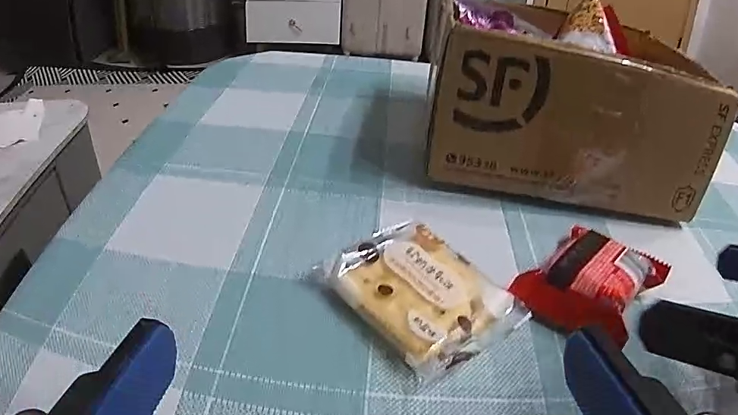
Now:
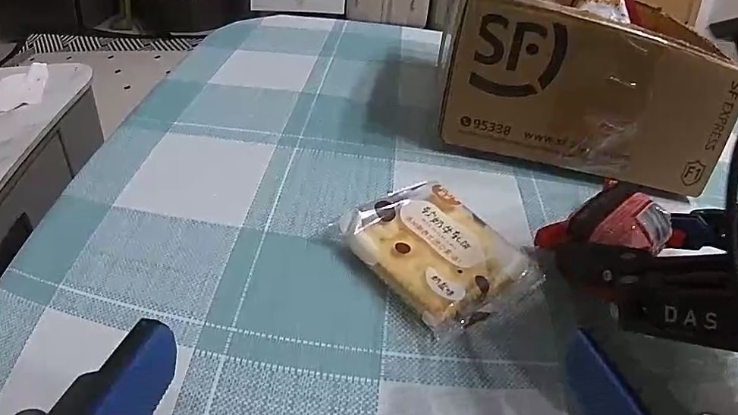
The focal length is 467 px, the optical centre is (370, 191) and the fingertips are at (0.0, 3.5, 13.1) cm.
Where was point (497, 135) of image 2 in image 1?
[483, 170]
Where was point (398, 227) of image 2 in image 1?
[382, 269]
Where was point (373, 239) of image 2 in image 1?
[356, 281]
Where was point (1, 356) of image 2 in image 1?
out of view
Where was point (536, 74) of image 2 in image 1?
[520, 109]
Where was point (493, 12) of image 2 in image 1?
[474, 48]
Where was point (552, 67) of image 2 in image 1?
[536, 100]
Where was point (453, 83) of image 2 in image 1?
[436, 120]
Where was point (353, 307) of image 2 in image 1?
[337, 349]
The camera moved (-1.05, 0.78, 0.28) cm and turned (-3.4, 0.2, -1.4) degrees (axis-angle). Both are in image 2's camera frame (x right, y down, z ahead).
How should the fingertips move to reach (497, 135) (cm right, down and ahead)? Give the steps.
Match in image 1: (483, 170)
Lens distortion: too large to triangulate
Depth ≈ 32.4 cm
Right of the camera ≈ 9.1 cm
Down from the camera ≈ -4.0 cm
From the fingertips = (right, down, depth) - fingertips = (9.1, -4.0, 32.4) - (0.0, 3.5, 13.1) = (9.1, -7.5, 19.3) cm
Would closing now pinch that exact spot? no
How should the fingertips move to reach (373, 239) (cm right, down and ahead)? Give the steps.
Match in image 1: (356, 281)
Lens distortion: small
With the camera's turn undone = (356, 281) rotated by (3.4, -0.2, 1.4) degrees = (353, 252)
Disparity in x = 353 - 373 = -20 px
Pixels from centre = 353 - 370 = -17 px
Depth = (focal length × move right - pixels from centre × move ahead) / disparity = (467 × (-1.05) - (-17) × 0.28) / (-20) = (-490.35 - (-4.76)) / (-20) = -485.59 / (-20) = 24.3 cm
Right of the camera = (x - centre x) × depth / focal length = (373 - 370) × 24.3 / 467 = 0.2 cm
Down from the camera = (y - centre y) × depth / focal length = (239 - 191) × 24.3 / 467 = 2.5 cm
From the fingertips = (right, down, depth) - fingertips = (0.2, 2.5, 24.3) - (0.0, 3.5, 13.1) = (0.2, -1.0, 11.2) cm
Would closing now pinch that exact spot? no
